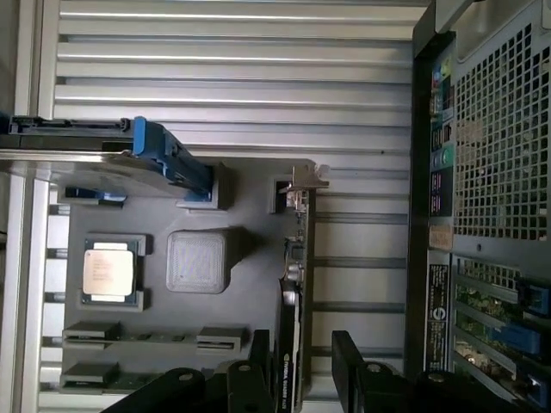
what is distance between the spot at pixel (259, 265) and the gpu at (294, 284)
[cm] Digits only. -> 7.2
Give me the depth of the processor chip. [cm] Digits only. -> 28.2
So how far away from us is the spot at pixel (266, 231) in this picture? [cm] Digits only. -> 29.8
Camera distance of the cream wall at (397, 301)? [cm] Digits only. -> Not in this picture.
